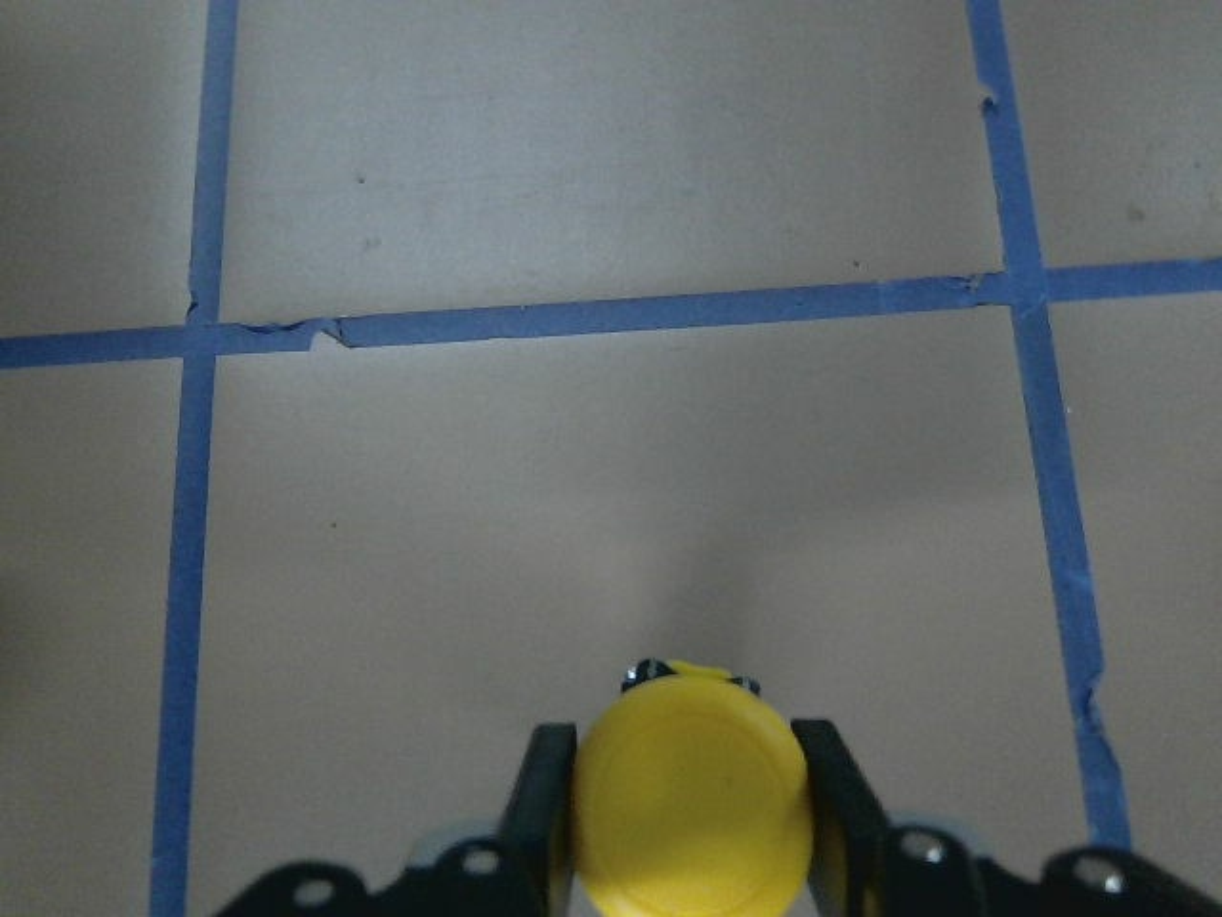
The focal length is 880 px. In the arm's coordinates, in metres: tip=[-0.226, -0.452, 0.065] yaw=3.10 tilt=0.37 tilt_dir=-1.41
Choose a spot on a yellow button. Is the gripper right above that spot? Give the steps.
Yellow button: pixel (694, 826)
Going straight down, the gripper lands at: (682, 784)
Offset right in the image ≈ 0.002 m
Offset up in the image ≈ -0.005 m
Image right, in the arm's axes = (cos(yaw), sin(yaw)) = (cos(3.10), sin(3.10)) = (-0.999, 0.042)
Image up, in the arm's axes = (-sin(yaw), cos(yaw)) = (-0.042, -0.999)
Move = offset right × image right + offset up × image up = 0.002 × (-0.999, 0.042) + (-0.005) × (-0.042, -0.999) = (-0.002, 0.005) m
Goal = tip + move = (-0.226, -0.452) + (-0.002, 0.005) = (-0.228, -0.447) m
Distance to move = √((-0.002)² + 0.005²) = 0.005 m
Lined up (within 0.02 m)? 0.005 < 0.02, so yes
